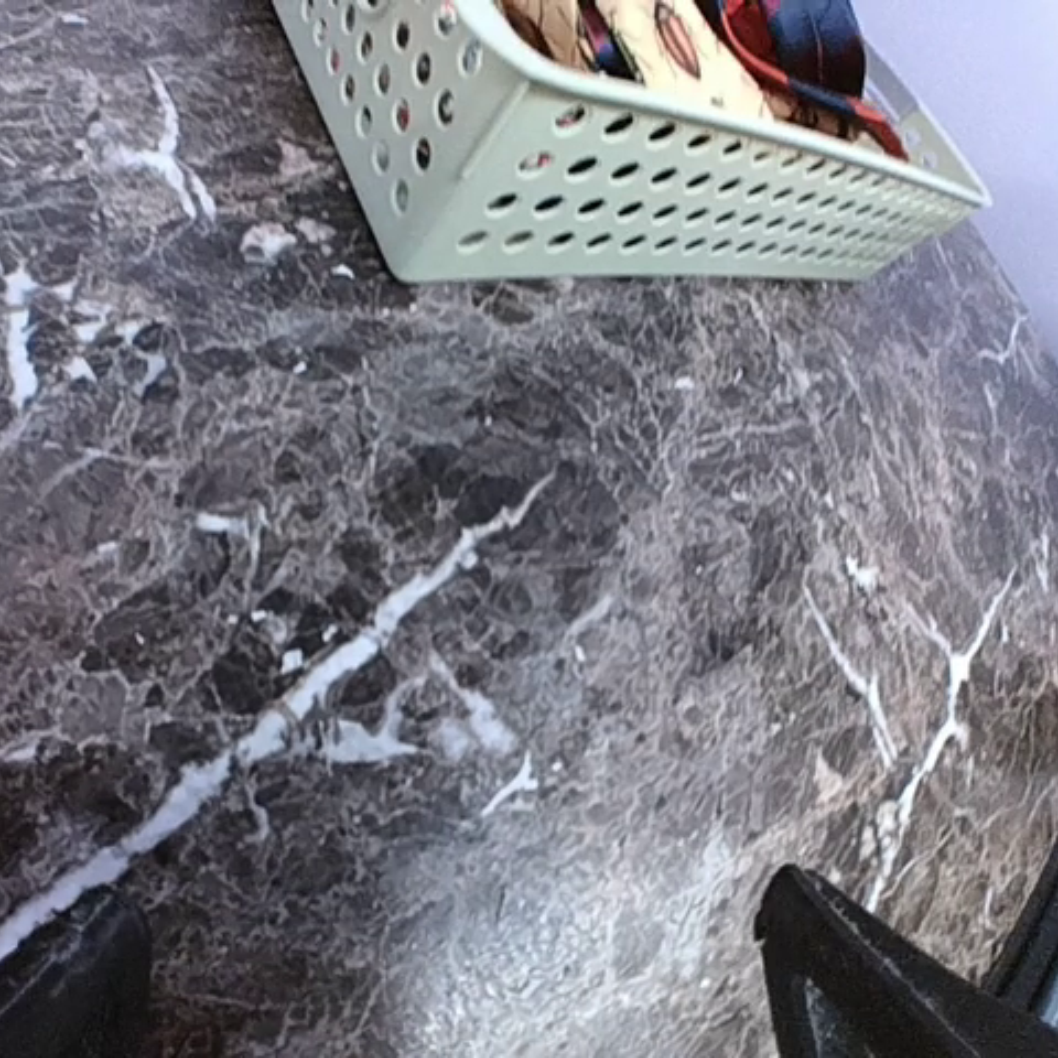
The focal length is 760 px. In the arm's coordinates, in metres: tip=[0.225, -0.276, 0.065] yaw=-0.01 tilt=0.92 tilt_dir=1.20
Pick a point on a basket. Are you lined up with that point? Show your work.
Basket: at (499, 164)
Where the gripper would land if lowered vertically: (342, 906)
Error right in the picture ≈ 0.012 m
Error up in the picture ≈ 0.147 m
Picture right, in the arm's axes = (cos(yaw), sin(yaw)) = (cos(-0.01), sin(-0.01)) = (1.000, -0.010)
Picture up, in the arm's axes = (-sin(yaw), cos(yaw)) = (0.010, 1.000)
Move = error right · picture right + error up · picture up = 0.012 · (1.000, -0.010) + 0.147 · (0.010, 1.000) = (0.013, 0.147) m
New position = tip + move = (0.225, -0.276) + (0.013, 0.147) = (0.238, -0.129) m
Distance to move = √(0.013² + 0.147²) = 0.148 m
Lined up (within 0.02 m)? 0.148 ≥ 0.02, so no
